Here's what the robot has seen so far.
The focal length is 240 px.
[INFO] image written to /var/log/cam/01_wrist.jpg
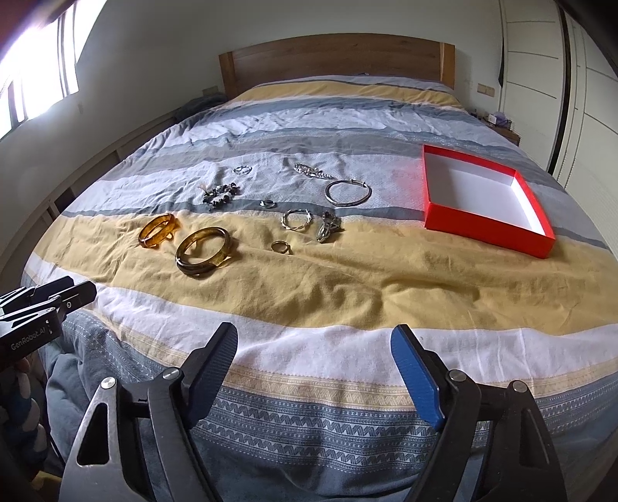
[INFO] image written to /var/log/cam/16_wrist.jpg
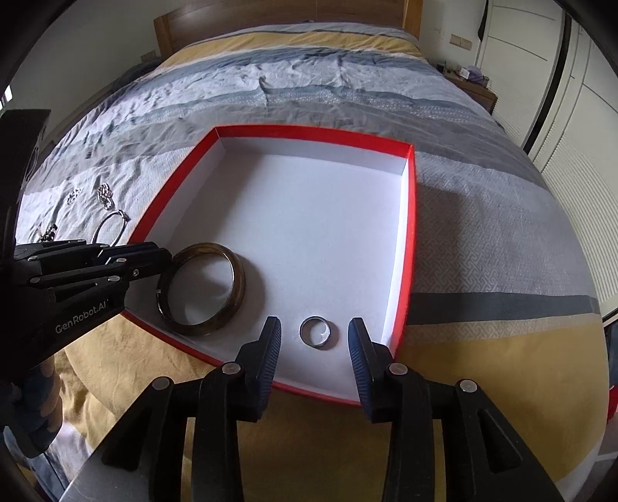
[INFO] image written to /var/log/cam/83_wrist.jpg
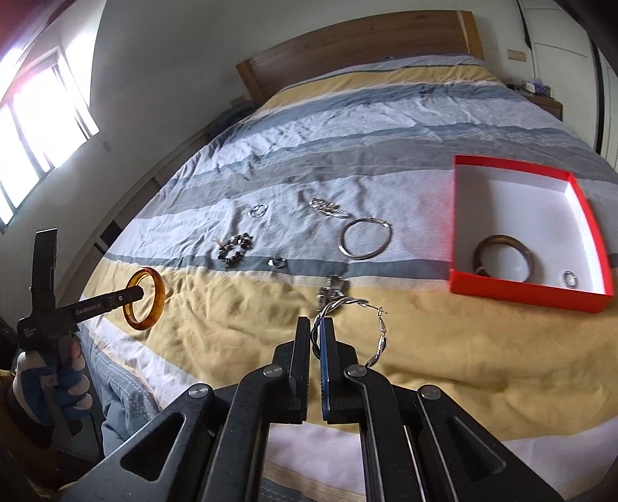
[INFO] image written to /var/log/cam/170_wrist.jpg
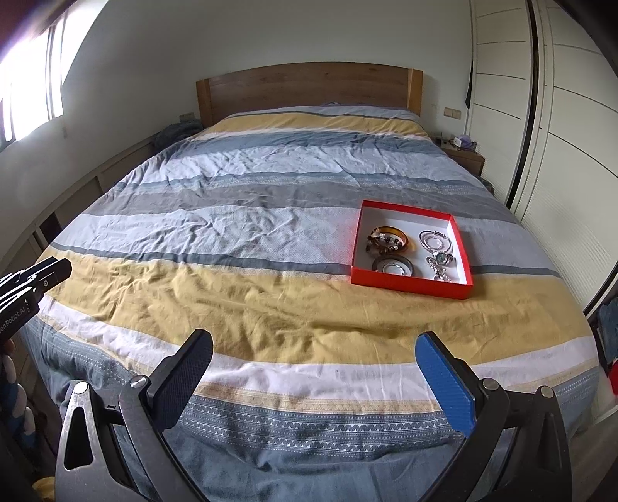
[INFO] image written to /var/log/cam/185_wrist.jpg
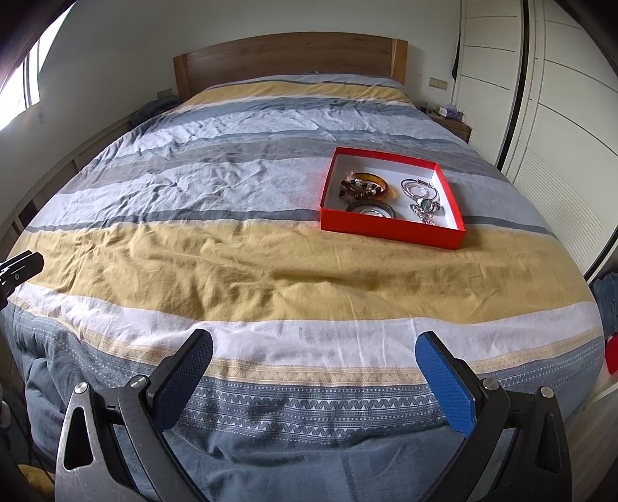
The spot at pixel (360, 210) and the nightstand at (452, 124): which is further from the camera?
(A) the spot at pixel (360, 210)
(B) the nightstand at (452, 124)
B
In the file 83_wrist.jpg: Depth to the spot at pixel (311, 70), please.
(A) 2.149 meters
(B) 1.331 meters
B
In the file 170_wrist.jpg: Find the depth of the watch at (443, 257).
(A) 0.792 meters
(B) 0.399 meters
B
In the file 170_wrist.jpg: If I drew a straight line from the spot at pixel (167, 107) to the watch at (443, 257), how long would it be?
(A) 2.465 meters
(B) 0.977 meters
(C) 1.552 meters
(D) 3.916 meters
A
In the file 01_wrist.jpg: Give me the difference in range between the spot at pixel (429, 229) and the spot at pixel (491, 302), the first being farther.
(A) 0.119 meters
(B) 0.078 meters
B
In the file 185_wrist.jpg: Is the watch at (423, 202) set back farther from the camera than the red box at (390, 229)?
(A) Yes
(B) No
A
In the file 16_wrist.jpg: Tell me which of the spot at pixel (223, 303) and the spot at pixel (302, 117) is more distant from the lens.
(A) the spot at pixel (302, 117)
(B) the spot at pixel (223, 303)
A
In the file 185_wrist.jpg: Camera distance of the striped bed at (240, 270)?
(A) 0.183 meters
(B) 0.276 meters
B
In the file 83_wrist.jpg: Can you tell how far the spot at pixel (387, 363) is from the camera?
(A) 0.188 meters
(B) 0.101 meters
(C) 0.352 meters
A
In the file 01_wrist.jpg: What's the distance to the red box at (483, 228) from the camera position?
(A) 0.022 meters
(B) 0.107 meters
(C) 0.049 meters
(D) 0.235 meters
D
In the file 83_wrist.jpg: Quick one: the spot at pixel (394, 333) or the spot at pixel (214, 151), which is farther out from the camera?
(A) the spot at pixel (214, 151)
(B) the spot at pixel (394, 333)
A
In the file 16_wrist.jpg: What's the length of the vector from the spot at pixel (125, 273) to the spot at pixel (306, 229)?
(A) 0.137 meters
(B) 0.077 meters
A
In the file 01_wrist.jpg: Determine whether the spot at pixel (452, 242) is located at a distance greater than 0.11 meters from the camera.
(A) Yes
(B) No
A
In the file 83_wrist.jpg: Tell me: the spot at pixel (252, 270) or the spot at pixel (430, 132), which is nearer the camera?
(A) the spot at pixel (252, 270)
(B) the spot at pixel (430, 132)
A
